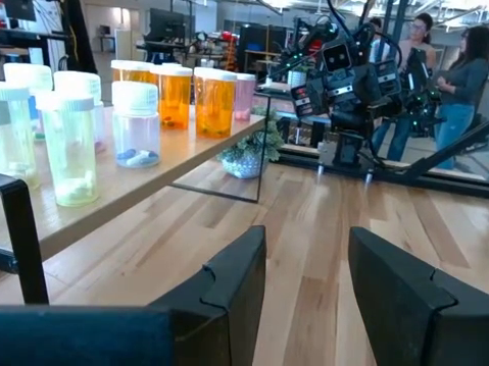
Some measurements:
* **jaw alignment to the pink bottle at column 245, row 86 (centimetres; count right and up as positive):** -6, 3
* **jaw alignment to the black frame bar at column 20, row 262 (centimetres; count right and up as positive):** -13, -3
* **jaw alignment to the white cap at column 134, row 94 (centimetres; count right and up as positive):** -12, 4
* **remaining stroke from fingertips to the white cap at column 134, row 94 (centimetres):** 15
* **the pink bottle at column 245, row 86 approach depth from the jaw tips (centimetres):** 38
